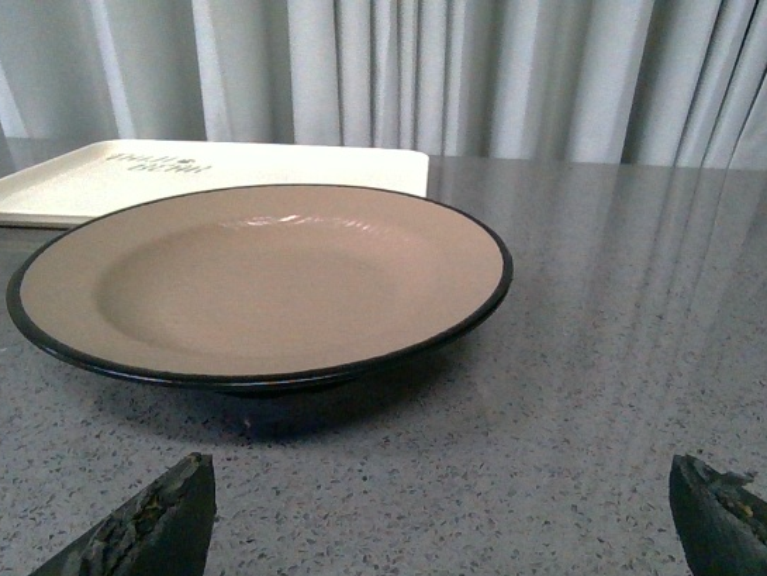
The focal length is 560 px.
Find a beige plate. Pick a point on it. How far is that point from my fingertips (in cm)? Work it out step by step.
Where the fingertips would meet: at (428, 471), depth ~ 10.0 cm
Beige plate: at (261, 288), depth ~ 29.9 cm
Forward = object depth - fingertip depth = 29.9 - 10.0 = 19.9 cm
Right of the fingertips ~ -7.4 cm
Down from the fingertips ~ -5.3 cm
Straight-line distance = sqrt(forward**2 + right**2 + down**2) = sqrt(19.9**2 + (-7.4)**2 + (-5.3)**2) = 21.9 cm
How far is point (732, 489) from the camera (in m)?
0.087
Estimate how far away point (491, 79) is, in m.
0.667
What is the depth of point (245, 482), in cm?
20.2
